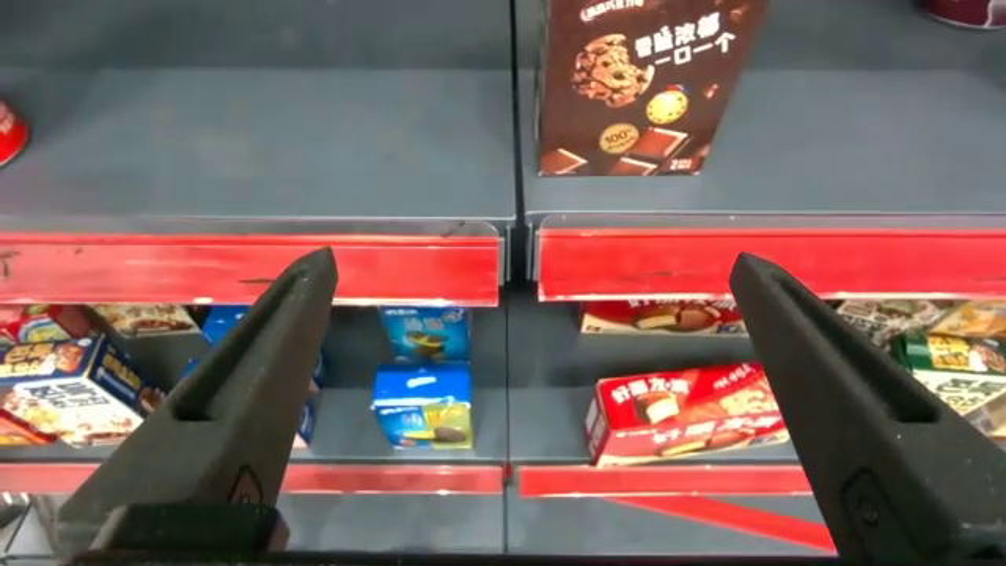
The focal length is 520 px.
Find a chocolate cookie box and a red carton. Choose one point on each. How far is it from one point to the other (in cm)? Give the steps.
Chocolate cookie box: at (645, 57), depth ≈ 23.1 cm
Red carton: at (665, 415), depth ≈ 50.9 cm
Difference across the image ≈ 25.8 cm
Depth difference = 50.9 - 23.1 = 27.8 cm
Total distance = √(difference across the image² + depth difference²) = √(25.8² + 27.8²) = 37.9 cm
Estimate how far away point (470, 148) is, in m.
0.303
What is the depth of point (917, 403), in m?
0.078
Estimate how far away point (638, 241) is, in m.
0.265
